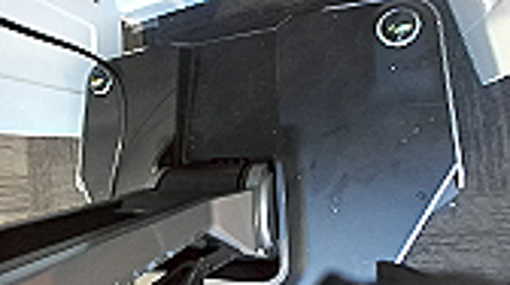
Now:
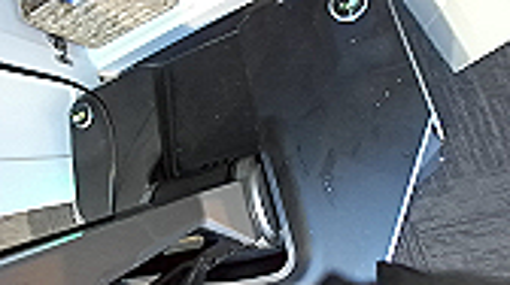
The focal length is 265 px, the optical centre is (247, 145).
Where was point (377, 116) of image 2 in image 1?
[401, 151]
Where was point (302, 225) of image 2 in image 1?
[300, 241]
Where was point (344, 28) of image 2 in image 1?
[387, 53]
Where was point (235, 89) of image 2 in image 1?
[260, 89]
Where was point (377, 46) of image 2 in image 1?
[417, 80]
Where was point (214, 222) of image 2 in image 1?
[220, 230]
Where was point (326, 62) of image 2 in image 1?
[360, 83]
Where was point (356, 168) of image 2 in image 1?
[368, 197]
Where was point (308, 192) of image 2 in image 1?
[313, 210]
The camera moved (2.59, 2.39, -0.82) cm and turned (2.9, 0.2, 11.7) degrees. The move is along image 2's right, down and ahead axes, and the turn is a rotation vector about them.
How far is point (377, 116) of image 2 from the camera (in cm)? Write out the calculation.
Match in image 1: (401, 151)
Lens distortion: small
Without the rotation = (401, 151) rotated by (-2.9, -0.2, -11.7) degrees = (399, 133)
Disparity in x = 399 − 377 = 22 px
Pixels from centre = 399 − 247 = 152 px
Depth = (focal length × move right − pixels from centre × move ahead) ÷ disparity = (265 × 2.59 − 152 × (-0.82)) ÷ 22 = (686.35 − (-124.64)) ÷ 22 = 810.99 ÷ 22 = 36.9 cm
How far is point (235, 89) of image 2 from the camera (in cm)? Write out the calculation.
Match in image 1: (260, 89)
Lens distortion: small
Without the rotation = (260, 89) rotated by (-2.9, -0.2, -11.7) degrees = (249, 101)
Disparity in x = 249 − 235 = 14 px
Pixels from centre = 249 − 247 = 2 px
Depth = (focal length × move right − pixels from centre × move ahead) ÷ disparity = (265 × 2.59 − 2 × (-0.82)) ÷ 14 = (686.35 − (-1.64)) ÷ 14 = 687.99 ÷ 14 = 49.1 cm
